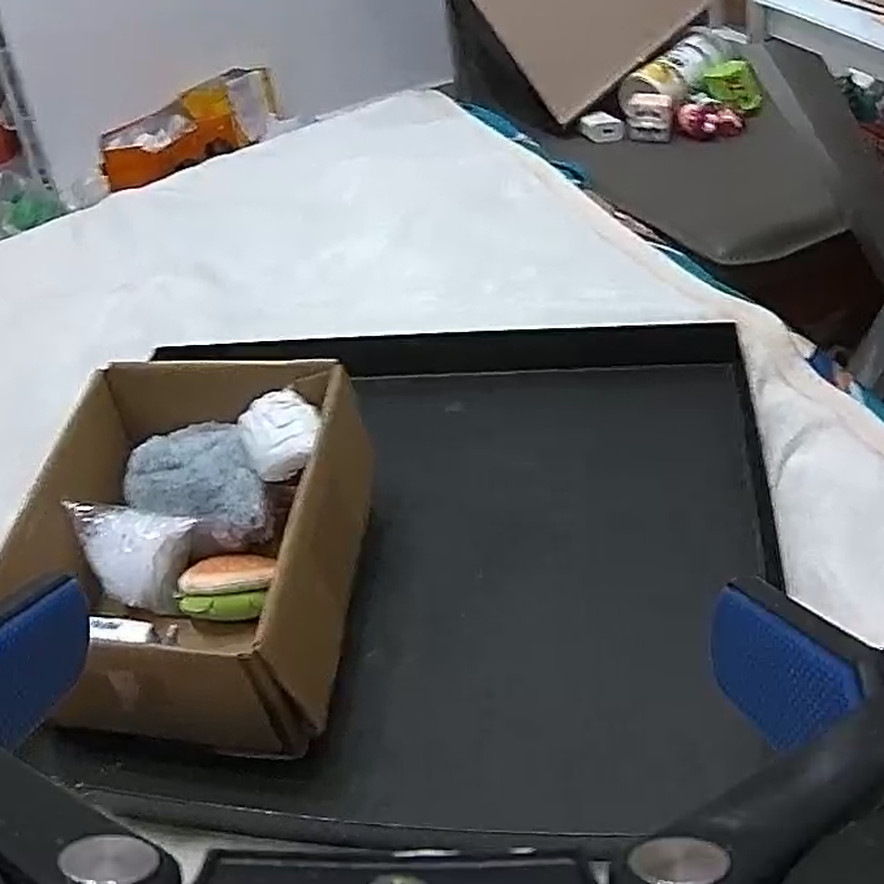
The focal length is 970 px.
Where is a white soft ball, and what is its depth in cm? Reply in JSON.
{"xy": [281, 431], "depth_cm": 52.5}
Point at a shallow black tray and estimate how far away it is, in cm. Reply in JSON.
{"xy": [564, 533], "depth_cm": 55.1}
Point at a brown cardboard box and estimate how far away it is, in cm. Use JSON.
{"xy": [298, 637], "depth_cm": 43.1}
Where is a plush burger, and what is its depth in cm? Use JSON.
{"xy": [223, 587], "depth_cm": 49.2}
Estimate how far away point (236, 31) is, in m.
1.886
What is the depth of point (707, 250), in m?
0.803
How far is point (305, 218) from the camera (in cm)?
91.2
